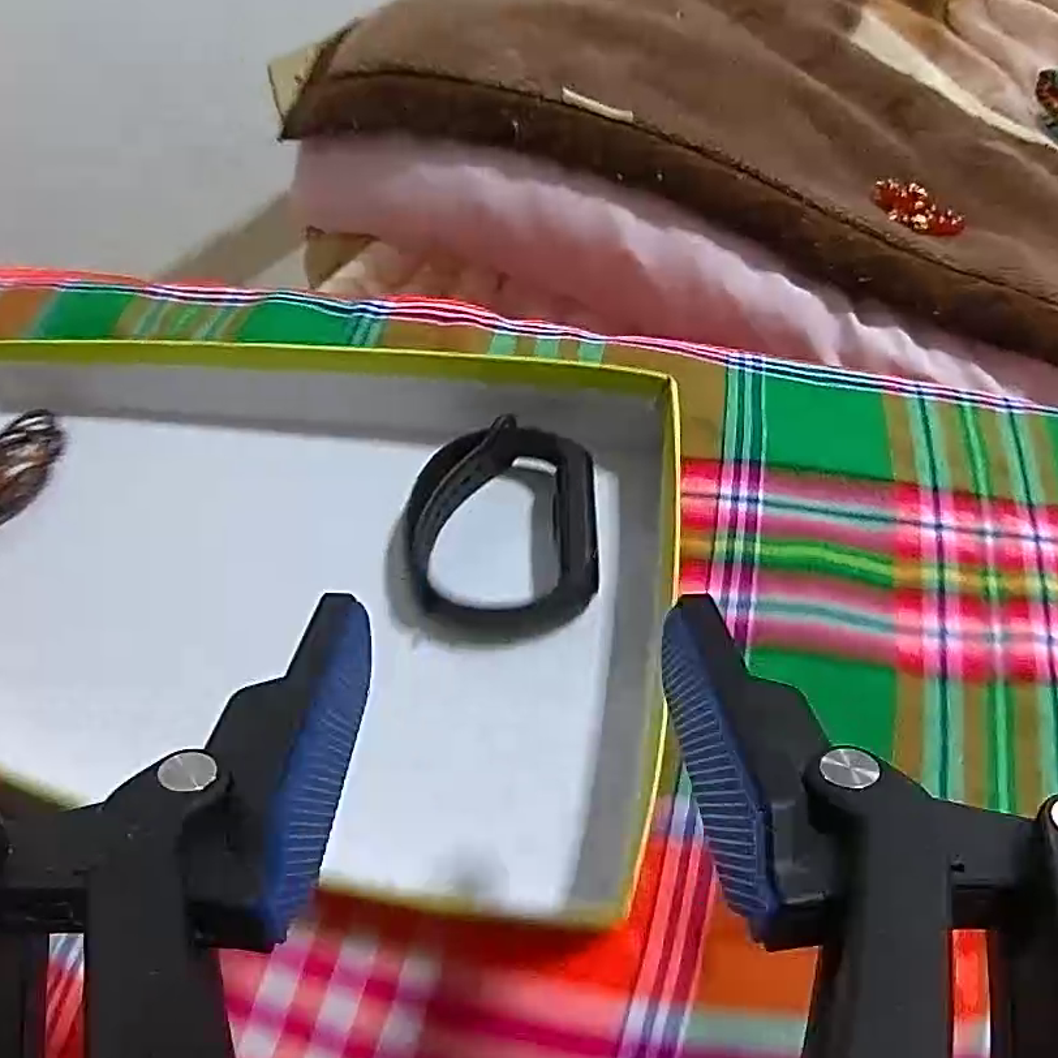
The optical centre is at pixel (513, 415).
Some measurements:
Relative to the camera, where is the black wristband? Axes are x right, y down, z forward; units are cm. [-1.4, 1.4, 23.1]
